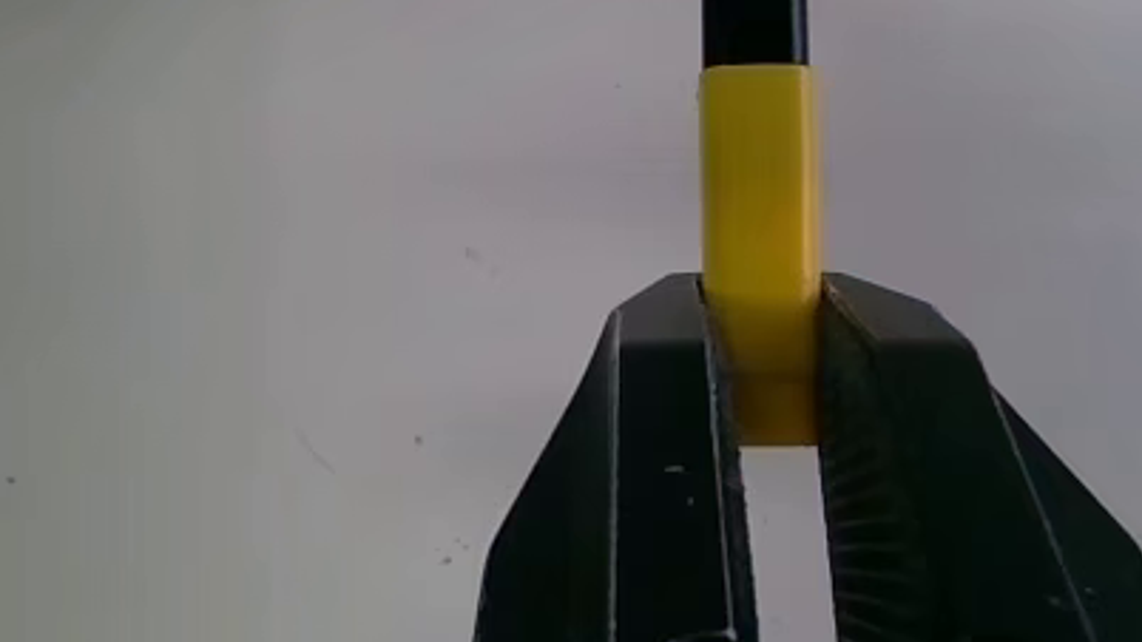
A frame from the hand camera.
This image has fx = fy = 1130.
The small yellow cap located at [757, 174] length (millimetres)?
The true length of the small yellow cap located at [757, 174], not its pixel size, is 31 millimeters.
